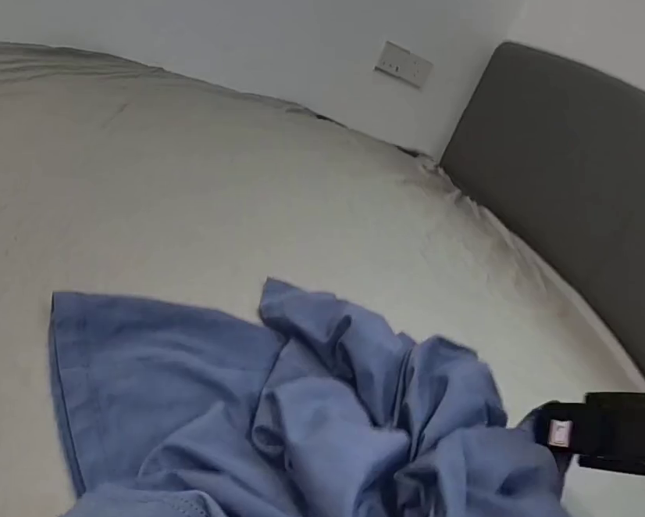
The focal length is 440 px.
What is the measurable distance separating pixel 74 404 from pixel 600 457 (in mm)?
336

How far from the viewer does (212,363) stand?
0.900ft

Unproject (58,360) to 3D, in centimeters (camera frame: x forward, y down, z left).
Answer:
(22.5, 5.5, 15.5)

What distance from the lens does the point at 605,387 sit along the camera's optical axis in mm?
604

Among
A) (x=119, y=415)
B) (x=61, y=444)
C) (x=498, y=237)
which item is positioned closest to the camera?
(x=61, y=444)

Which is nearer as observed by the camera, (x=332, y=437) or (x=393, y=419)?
(x=332, y=437)

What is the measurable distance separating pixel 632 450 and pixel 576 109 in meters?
1.01

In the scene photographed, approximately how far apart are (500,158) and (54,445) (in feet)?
4.22

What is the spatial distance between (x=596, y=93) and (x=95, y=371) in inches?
46.56

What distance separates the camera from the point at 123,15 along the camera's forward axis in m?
1.03

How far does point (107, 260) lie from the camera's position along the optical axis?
0.33 meters

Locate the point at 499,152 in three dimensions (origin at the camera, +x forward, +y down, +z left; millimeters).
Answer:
(1230, -319, -510)

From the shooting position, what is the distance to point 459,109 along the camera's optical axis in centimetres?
143.5

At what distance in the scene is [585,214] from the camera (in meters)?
0.93

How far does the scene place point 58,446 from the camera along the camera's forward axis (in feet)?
0.60

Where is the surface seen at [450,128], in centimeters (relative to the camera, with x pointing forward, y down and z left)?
(146.7, -44.9, -43.8)

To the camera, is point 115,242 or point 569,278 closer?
point 115,242

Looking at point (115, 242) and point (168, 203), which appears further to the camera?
point (168, 203)

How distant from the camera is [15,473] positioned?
16.0 centimetres

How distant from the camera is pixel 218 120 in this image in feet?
2.76

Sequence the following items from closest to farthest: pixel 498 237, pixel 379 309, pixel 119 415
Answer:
pixel 119 415 → pixel 379 309 → pixel 498 237

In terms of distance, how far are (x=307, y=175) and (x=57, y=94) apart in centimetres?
46.6

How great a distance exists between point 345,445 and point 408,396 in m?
0.08
